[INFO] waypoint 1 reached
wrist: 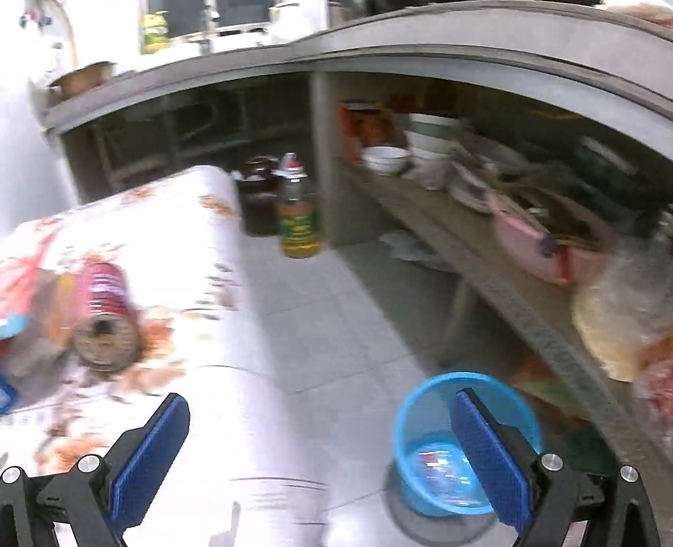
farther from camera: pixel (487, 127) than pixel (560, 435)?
Yes.
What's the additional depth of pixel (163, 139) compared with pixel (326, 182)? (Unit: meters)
I'd say 0.210 m.
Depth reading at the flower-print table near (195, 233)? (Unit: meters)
Approximately 0.406 m.
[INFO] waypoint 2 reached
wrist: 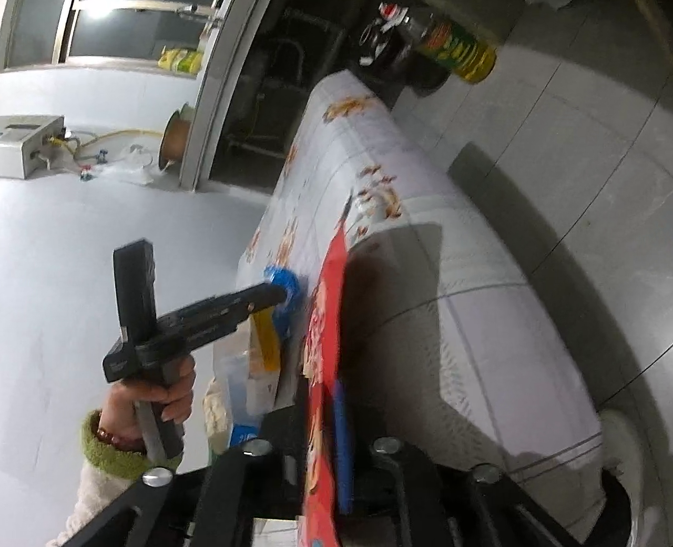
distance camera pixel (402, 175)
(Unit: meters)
It's roughly 0.250 m from the lens.
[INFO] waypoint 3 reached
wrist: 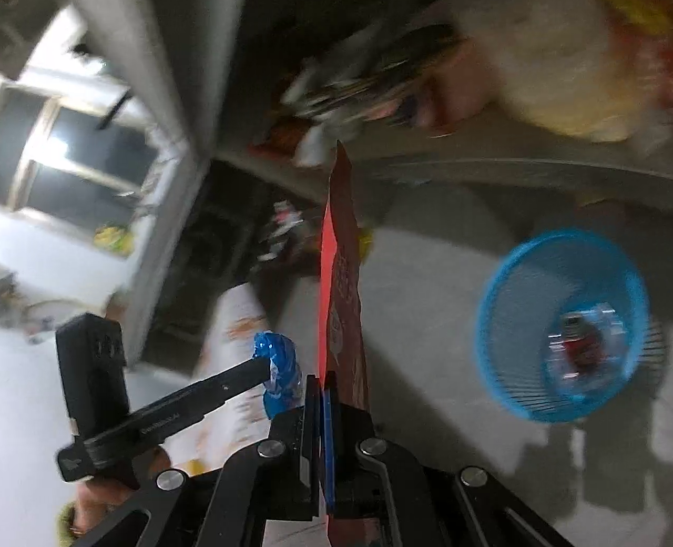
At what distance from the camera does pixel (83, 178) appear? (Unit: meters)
Its depth is about 1.441 m.
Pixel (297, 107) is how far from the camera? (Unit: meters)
That's 0.768 m.
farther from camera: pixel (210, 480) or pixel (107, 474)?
It would be pixel (107, 474).
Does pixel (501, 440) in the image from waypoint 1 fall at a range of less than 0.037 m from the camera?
No.
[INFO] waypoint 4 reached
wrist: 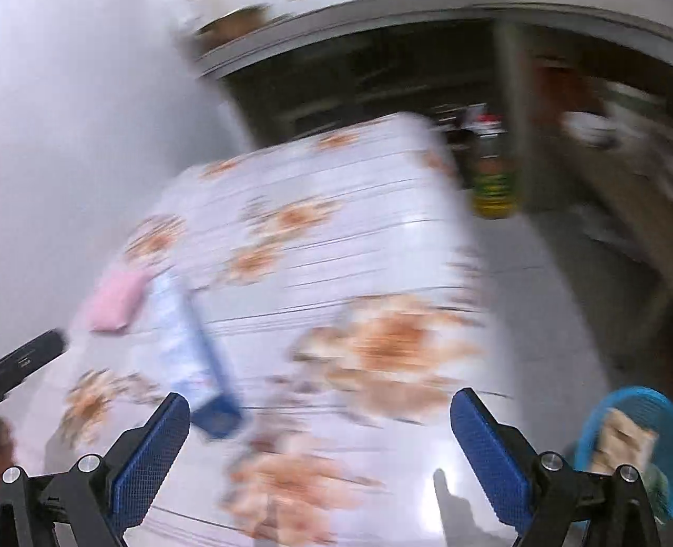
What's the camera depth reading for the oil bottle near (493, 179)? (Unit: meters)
Approximately 0.915 m.
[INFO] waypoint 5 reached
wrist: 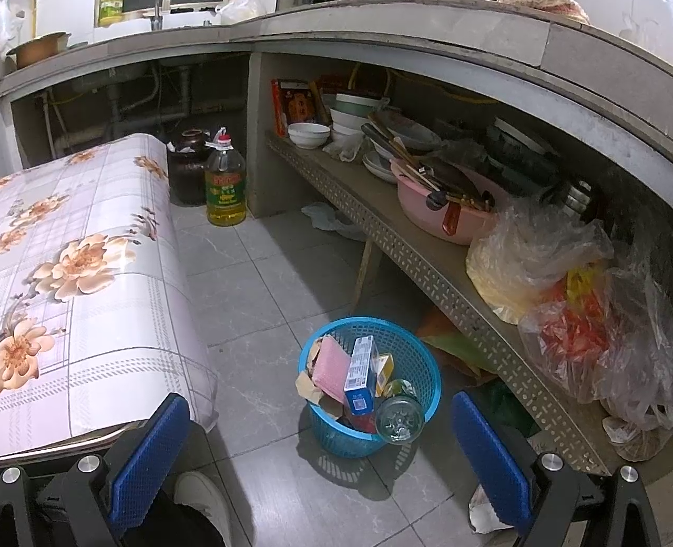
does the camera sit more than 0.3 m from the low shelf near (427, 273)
Yes.
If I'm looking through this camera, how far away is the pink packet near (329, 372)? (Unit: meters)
0.505 m, roughly.
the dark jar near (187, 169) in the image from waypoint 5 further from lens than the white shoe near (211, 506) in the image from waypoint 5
Yes.
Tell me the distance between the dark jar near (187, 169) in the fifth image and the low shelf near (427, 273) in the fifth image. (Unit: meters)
It's about 1.047 m.
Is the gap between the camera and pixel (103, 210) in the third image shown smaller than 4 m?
Yes.
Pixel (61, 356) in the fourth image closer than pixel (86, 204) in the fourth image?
Yes.
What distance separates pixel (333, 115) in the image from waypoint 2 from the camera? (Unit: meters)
Depth: 0.412 m.
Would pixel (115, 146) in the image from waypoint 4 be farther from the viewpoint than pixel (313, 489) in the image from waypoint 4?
Yes.
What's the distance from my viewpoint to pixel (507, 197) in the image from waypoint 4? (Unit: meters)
About 0.956 m from the camera.
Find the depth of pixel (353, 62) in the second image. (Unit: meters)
Estimated at 1.163 m.
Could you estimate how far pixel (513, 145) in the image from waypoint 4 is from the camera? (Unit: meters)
About 0.871 m.
